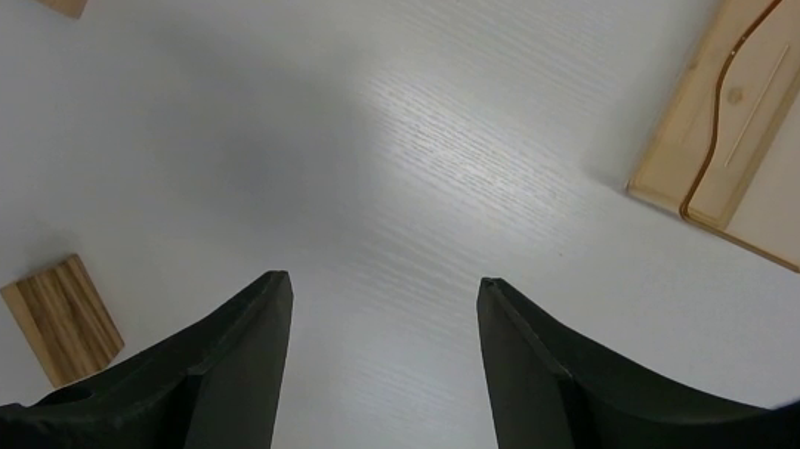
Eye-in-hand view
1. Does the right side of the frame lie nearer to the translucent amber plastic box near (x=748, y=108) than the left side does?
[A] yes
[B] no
[A] yes
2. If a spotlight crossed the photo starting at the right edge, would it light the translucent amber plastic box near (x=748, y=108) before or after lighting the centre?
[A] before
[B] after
[A] before
